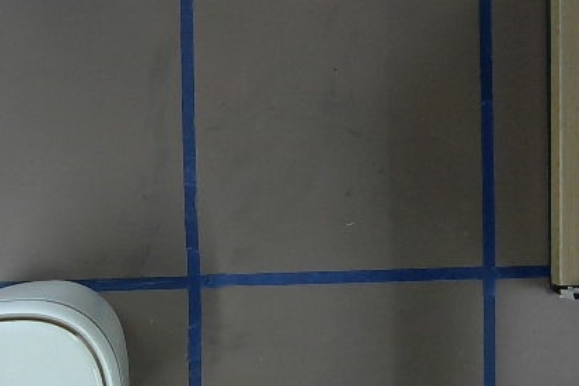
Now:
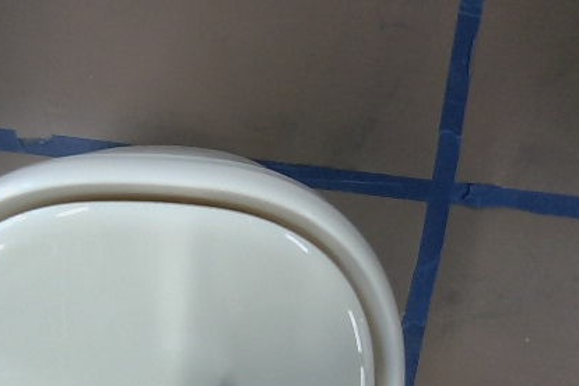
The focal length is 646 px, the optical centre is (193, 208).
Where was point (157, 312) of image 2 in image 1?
[6, 369]
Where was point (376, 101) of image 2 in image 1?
[148, 237]
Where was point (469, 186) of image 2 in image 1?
[208, 276]
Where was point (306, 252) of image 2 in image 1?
[65, 333]
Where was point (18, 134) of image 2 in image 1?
out of view
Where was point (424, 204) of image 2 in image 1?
[186, 290]
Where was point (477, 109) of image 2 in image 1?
[204, 234]
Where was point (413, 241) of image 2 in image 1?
[184, 311]
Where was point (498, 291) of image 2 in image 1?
[238, 333]
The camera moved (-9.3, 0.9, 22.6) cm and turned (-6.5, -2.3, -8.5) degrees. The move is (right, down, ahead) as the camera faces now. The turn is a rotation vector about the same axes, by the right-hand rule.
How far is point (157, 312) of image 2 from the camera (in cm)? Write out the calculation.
Same point in image 1: (6, 369)
Lens distortion: small
Corrected for the turn = (6, 369) rotated by (6.5, 2.3, 8.5) degrees = (21, 266)
Disparity in x = 21 − 157 = -136 px
Pixels from centre = 21 − 193 = -172 px
Depth = (focal length × move right − pixels from centre × move ahead) / disparity = (646 × (-9.3) − (-172) × 22.6) / (-136) = (-6007.8 − (-3887.2)) / (-136) = -2120.6 / (-136) = 15.6 cm
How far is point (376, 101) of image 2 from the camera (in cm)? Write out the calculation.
Same point in image 1: (148, 237)
Lens distortion: small
Corrected for the turn = (148, 237) rotated by (6.5, 2.3, 8.5) degrees = (176, 159)
Disparity in x = 176 − 376 = -200 px
Pixels from centre = 176 − 193 = -17 px
Depth = (focal length × move right − pixels from centre × move ahead) / disparity = (646 × (-9.3) − (-17) × 22.6) / (-200) = (-6007.8 − (-384.2)) / (-200) = -5623.6 / (-200) = 28.1 cm
